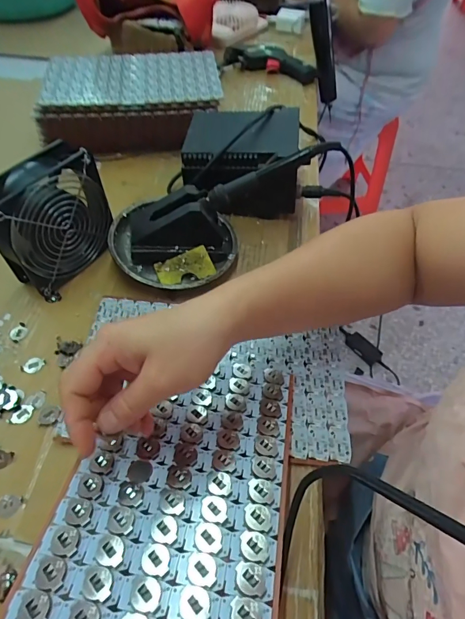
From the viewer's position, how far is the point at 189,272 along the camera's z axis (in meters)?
0.432

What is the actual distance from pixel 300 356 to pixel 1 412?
279 millimetres

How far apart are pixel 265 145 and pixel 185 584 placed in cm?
43.1

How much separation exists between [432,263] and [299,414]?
173mm

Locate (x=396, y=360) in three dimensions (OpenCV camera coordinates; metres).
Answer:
(0.554, 0.171, 1.291)

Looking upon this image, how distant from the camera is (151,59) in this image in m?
0.592

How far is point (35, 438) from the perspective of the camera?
1.085 feet

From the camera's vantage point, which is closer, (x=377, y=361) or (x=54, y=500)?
(x=54, y=500)

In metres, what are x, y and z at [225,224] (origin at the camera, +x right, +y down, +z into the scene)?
(-0.009, -0.107, 0.482)

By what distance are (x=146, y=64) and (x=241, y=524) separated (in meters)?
0.628

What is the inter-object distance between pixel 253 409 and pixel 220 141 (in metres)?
0.319

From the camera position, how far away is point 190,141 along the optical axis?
453 mm

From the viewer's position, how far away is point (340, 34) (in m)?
1.038

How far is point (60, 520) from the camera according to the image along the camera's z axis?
253 mm

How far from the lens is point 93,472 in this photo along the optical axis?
27.8 centimetres

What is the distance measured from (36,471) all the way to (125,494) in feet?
0.323

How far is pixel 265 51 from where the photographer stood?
75.6cm

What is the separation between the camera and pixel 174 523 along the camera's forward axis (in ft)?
0.832

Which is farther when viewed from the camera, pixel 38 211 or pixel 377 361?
pixel 377 361

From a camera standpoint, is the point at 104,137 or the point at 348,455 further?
the point at 104,137

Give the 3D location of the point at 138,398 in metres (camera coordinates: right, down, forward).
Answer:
(-0.059, 0.056, 0.240)

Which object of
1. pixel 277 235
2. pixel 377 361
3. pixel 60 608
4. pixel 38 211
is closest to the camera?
pixel 60 608

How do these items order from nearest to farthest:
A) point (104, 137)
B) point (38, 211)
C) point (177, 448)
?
point (177, 448)
point (38, 211)
point (104, 137)
